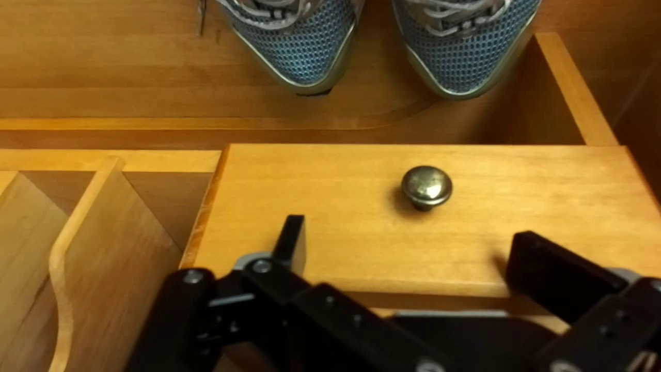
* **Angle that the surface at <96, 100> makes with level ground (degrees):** 0
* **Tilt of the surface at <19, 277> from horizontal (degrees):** 88
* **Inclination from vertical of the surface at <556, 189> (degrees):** 1
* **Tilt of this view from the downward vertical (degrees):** 51
